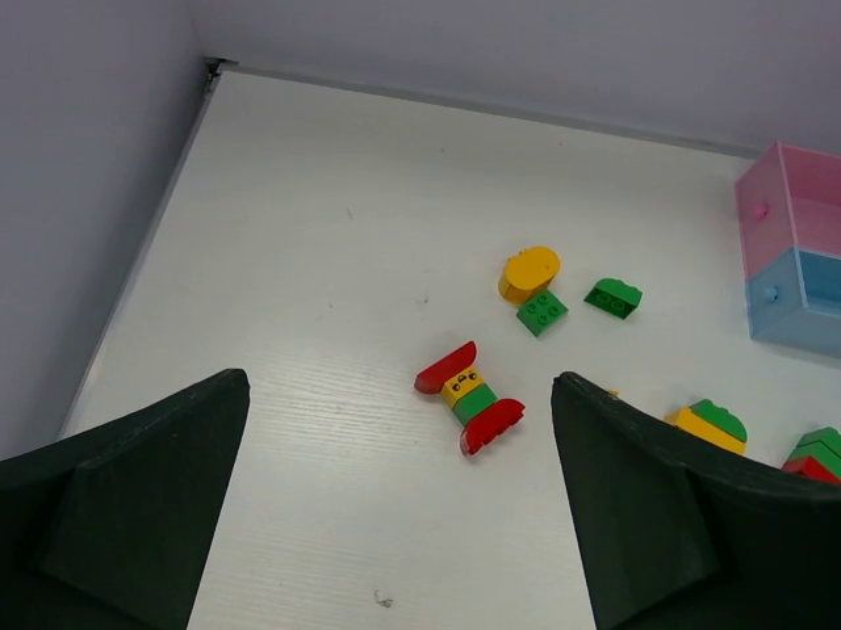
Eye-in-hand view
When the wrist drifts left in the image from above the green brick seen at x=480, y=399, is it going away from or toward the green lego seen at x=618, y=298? away from
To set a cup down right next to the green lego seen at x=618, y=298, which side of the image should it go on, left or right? right
